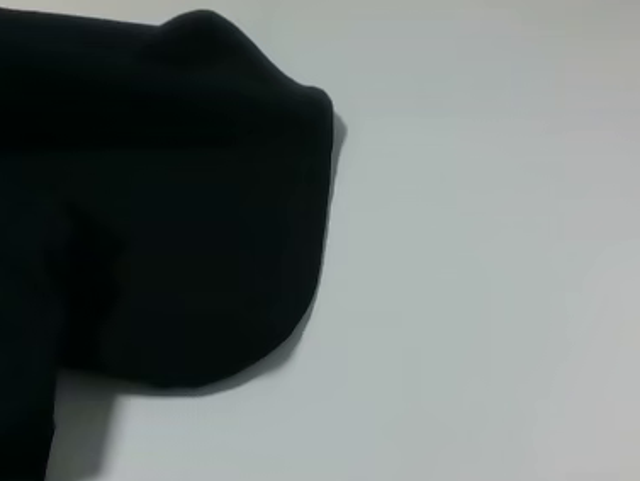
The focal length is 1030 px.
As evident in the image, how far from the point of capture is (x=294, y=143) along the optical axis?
0.545 metres

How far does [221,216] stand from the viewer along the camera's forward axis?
509mm

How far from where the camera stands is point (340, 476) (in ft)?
1.393

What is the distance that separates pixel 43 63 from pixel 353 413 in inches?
8.86

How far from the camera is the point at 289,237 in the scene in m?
0.508

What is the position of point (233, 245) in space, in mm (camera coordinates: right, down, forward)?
(-42, 2, 497)

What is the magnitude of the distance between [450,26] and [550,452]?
30.1cm

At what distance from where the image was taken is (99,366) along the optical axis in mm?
435

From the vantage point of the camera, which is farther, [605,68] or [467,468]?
[605,68]

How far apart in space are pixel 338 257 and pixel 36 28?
0.221 m

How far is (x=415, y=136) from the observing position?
57.5cm

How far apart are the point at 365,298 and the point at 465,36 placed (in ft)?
0.729

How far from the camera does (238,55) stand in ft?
1.856

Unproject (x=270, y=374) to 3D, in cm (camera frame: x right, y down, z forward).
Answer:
(-2.2, 5.9, 45.5)

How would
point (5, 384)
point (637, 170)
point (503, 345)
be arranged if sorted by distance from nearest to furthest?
point (5, 384), point (503, 345), point (637, 170)

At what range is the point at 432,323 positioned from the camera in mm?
485

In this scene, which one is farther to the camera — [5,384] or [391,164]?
[391,164]

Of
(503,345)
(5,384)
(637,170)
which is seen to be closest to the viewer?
(5,384)

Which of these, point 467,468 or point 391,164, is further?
point 391,164

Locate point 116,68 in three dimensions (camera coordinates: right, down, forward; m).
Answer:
(-0.103, -0.087, 0.519)

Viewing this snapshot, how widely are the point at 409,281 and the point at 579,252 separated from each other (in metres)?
0.089

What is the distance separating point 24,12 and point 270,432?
320 mm

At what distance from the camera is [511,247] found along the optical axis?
522mm
